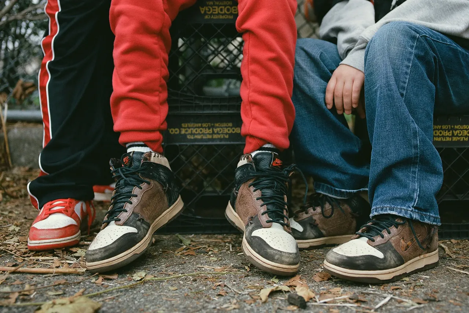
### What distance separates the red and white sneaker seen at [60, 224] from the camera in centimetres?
120.5 centimeters.

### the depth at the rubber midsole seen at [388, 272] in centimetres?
100.3 centimeters.

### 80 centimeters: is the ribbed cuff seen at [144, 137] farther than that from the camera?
Yep.

